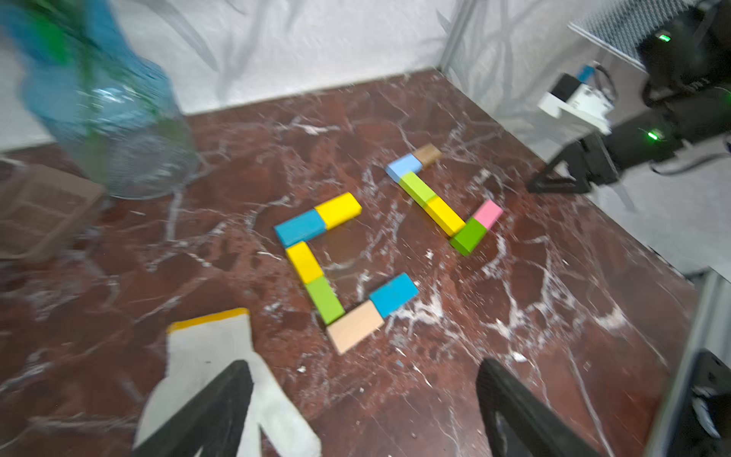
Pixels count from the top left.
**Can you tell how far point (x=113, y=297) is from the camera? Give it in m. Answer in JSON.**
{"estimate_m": 0.265}

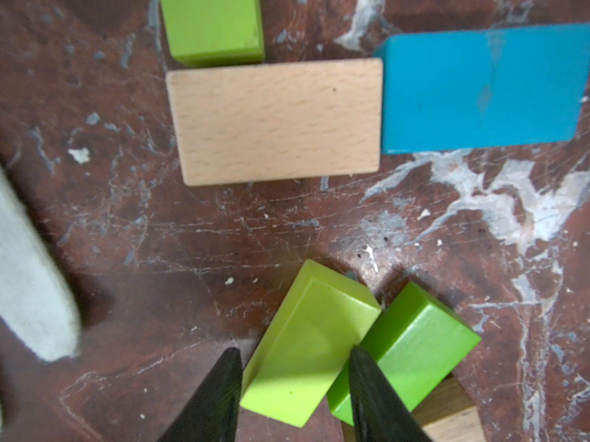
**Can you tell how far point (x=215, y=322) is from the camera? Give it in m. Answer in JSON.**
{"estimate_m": 0.105}

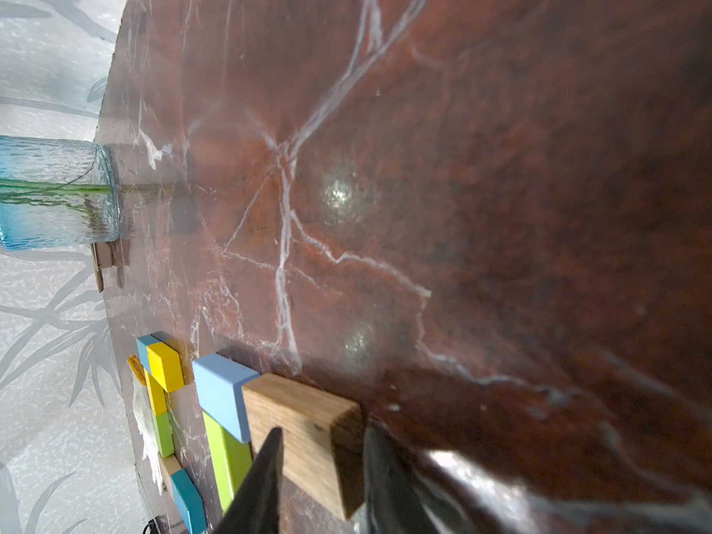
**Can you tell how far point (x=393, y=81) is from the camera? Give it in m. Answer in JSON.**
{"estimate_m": 0.074}

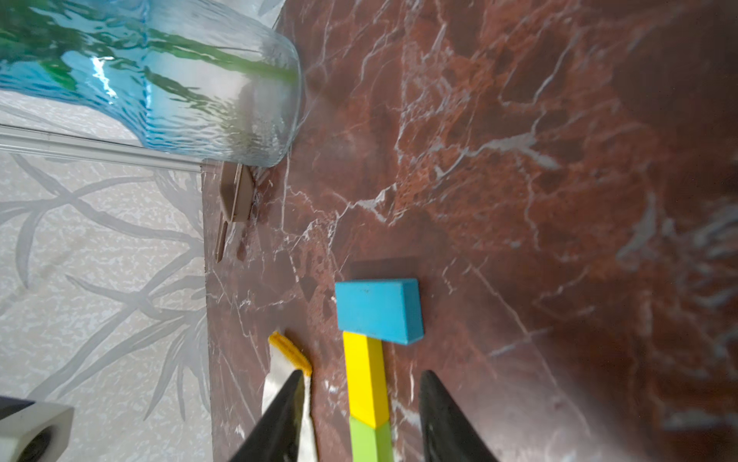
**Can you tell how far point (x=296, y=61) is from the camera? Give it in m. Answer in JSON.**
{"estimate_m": 0.237}

